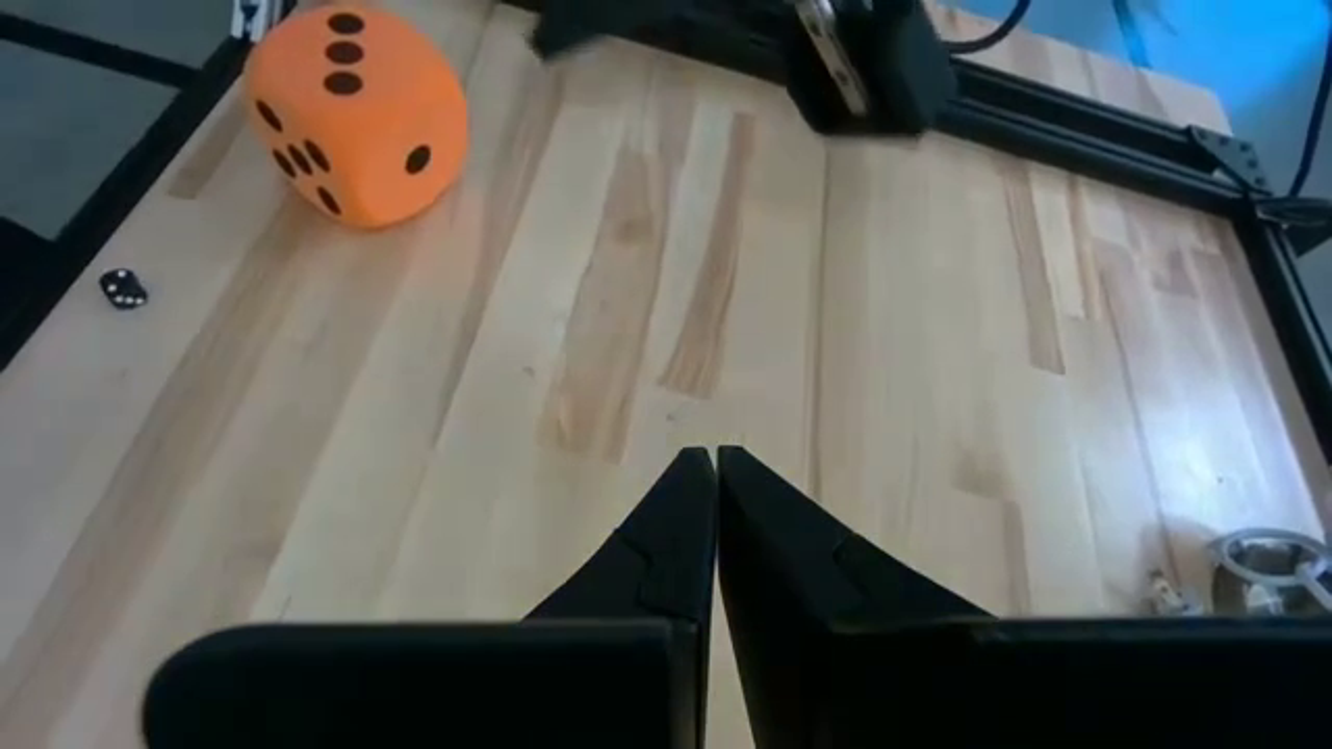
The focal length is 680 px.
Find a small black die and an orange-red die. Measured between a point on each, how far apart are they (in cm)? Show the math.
Small black die: pixel (127, 294), depth: about 31.7 cm
Orange-red die: pixel (359, 107), depth: about 31.1 cm
Difference in the image plane: about 14.1 cm
Depth difference = 31.7 - 31.1 = 0.6 cm
Distance = sqrt(difference in the image plane^2 + depth difference^2) = sqrt(14.1^2 + 0.6^2) = 14.1 cm
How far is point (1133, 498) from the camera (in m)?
0.390
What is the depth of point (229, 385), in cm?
31.2
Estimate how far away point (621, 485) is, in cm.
32.9
